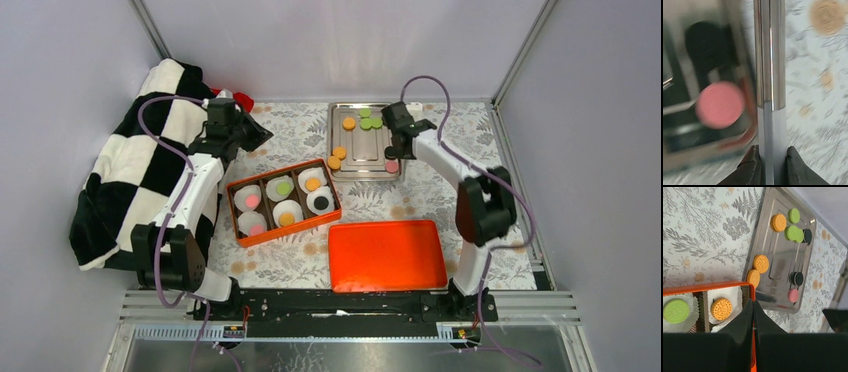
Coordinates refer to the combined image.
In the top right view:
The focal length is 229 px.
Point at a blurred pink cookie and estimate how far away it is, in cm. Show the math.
Position in the image: (720, 104)
Edge pixels: (702, 122), (737, 87)
Apparent size = √((737 − 702)² + (122 − 87)²) = 49 px
Physical size ≈ 5.1 cm
Distance = focal length × physical size ÷ apparent size = 229 × 5.1 ÷ 49 = 23.8 cm
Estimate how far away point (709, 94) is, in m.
0.23
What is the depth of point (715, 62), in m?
0.23
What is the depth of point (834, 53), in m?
0.25
